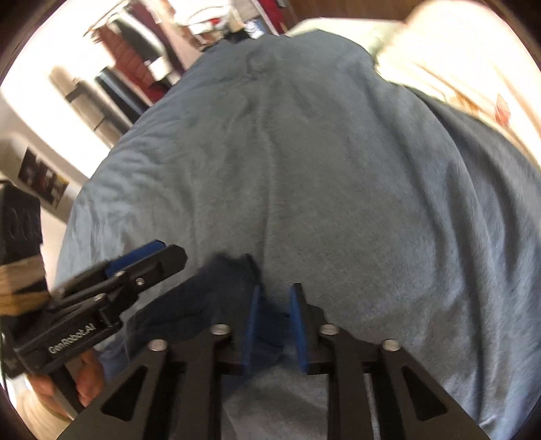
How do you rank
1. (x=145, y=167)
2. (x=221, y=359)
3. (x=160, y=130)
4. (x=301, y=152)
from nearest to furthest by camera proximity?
(x=221, y=359) → (x=301, y=152) → (x=145, y=167) → (x=160, y=130)

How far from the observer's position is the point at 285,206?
0.186 meters

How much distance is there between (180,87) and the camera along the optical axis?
2.287 feet

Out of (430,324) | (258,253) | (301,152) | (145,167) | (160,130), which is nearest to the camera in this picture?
(430,324)

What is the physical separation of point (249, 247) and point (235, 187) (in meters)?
0.081

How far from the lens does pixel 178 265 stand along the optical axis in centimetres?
11.9

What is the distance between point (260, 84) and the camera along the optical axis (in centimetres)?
33.5

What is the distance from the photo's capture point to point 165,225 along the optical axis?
26.8 centimetres

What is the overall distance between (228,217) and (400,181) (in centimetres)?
17.1

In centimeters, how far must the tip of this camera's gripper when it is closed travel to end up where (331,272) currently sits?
4.7

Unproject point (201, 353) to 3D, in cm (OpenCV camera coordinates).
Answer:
(-2.5, 4.1, 6.0)

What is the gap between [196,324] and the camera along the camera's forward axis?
0.539 ft

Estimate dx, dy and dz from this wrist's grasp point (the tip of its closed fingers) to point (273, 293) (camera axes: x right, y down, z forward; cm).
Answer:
(-0.2, 1.0, 3.1)

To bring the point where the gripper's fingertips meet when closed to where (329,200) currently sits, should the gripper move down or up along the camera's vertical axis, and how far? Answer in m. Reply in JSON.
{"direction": "up", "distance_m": 0.065}

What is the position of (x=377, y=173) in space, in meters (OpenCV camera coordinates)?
(0.092, -0.054, 0.166)

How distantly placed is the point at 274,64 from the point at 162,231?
0.379m

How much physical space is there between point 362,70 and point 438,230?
0.745 ft

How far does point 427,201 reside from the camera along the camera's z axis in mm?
135

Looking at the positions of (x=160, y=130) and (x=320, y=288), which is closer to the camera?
(x=320, y=288)

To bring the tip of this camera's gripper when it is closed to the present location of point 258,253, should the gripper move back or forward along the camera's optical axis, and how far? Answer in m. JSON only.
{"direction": "forward", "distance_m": 0.051}

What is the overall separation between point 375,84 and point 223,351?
0.288 meters

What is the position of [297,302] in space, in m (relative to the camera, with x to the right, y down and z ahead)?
(0.011, 0.033, 0.097)

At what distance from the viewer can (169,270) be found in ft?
0.372

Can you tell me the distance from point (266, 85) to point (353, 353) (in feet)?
1.310

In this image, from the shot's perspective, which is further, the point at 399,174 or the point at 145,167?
the point at 145,167

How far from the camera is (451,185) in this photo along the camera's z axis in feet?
0.376

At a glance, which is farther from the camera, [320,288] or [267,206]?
[267,206]
